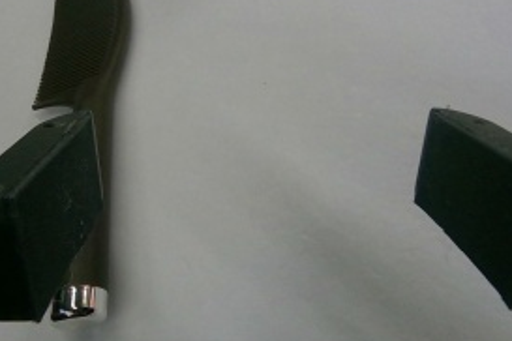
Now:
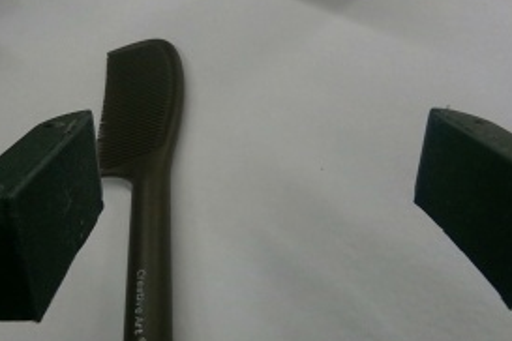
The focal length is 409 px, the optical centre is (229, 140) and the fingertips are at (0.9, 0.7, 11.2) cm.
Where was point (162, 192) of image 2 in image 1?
[101, 112]
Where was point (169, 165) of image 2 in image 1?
[112, 91]
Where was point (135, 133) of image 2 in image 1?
[79, 64]
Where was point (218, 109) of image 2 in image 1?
[164, 37]
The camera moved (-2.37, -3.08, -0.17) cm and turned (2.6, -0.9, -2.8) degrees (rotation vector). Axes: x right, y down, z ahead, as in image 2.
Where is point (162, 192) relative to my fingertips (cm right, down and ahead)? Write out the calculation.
In image 1: (101, 112)
Lens distortion: small
Without the rotation = (101, 112) rotated by (-2.6, 0.9, 2.8) degrees = (109, 125)
Disparity in y = 125 - 192 = -67 px
Pixels from centre = 125 - 140 = -15 px
Depth = (focal length * move down - pixels from centre * move ahead) / disparity = (409 * (-3.08) - (-15) * (-0.17)) / (-67) = (-1259.72 - 2.55) / (-67) = -1262.27 / (-67) = 18.8 cm
Right of the camera = (x - centre x) * depth / focal length = (162 - 229) * 18.8 / 409 = -3.1 cm
Down from the camera = (y - centre y) * depth / focal length = (192 - 140) * 18.8 / 409 = 2.4 cm
From the fingertips = (right, down, depth) - fingertips = (-3.1, 2.4, 18.8) - (0.9, 0.7, 11.2) = (-4.0, 1.7, 7.6) cm
Between the fingers? no
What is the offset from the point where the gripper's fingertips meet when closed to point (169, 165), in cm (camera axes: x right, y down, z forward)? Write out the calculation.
In image 1: (112, 91)
Lens distortion: small
Without the rotation = (112, 91) rotated by (-2.6, 0.9, 2.8) degrees = (122, 104)
Disparity in y = 104 - 165 = -61 px
Pixels from centre = 104 - 140 = -36 px
Depth = (focal length * move down - pixels from centre * move ahead) / disparity = (409 * (-3.08) - (-36) * (-0.17)) / (-61) = (-1259.72 - 6.12) / (-61) = -1265.84 / (-61) = 20.8 cm
Right of the camera = (x - centre x) * depth / focal length = (169 - 229) * 20.8 / 409 = -3.1 cm
Down from the camera = (y - centre y) * depth / focal length = (165 - 140) * 20.8 / 409 = 1.3 cm
From the fingertips = (right, down, depth) - fingertips = (-3.1, 1.3, 20.8) - (0.9, 0.7, 11.2) = (-4.0, 0.6, 9.6) cm
Between the fingers? no
